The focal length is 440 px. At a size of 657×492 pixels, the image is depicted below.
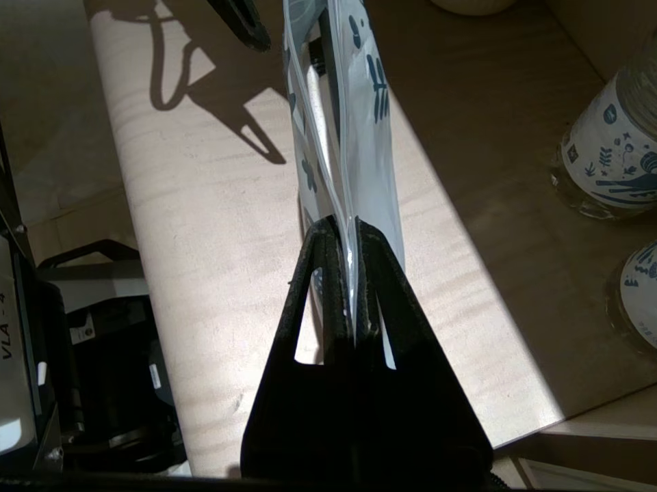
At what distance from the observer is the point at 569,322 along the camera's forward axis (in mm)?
267

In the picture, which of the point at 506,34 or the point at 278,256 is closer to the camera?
the point at 278,256

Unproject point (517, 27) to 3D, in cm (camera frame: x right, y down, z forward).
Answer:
(14.8, -17.3, 35.3)

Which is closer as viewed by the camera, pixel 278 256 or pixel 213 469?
pixel 213 469

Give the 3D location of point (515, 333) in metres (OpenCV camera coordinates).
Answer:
(0.110, 0.052, 0.264)

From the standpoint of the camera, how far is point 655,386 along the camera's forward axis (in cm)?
24.9

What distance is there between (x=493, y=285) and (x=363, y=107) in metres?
0.17

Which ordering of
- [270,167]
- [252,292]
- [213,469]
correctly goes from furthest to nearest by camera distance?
[270,167] → [252,292] → [213,469]

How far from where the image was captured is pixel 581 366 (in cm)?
25.7

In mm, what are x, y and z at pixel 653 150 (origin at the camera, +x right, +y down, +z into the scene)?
(162, -48, 226)

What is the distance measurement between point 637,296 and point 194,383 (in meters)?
0.25

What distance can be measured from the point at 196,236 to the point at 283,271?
0.07 metres

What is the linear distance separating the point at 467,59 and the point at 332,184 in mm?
265

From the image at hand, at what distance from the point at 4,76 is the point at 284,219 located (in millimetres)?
1578

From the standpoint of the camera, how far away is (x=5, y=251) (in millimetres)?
393

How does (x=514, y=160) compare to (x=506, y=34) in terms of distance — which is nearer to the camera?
(x=514, y=160)

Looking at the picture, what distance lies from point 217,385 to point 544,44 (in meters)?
0.35

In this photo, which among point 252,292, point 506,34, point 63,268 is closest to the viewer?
point 252,292

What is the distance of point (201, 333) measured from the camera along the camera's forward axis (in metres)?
0.27

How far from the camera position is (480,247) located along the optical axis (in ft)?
0.94

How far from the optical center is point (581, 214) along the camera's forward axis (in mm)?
295

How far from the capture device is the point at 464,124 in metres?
0.32

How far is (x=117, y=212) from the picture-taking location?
45.81 inches
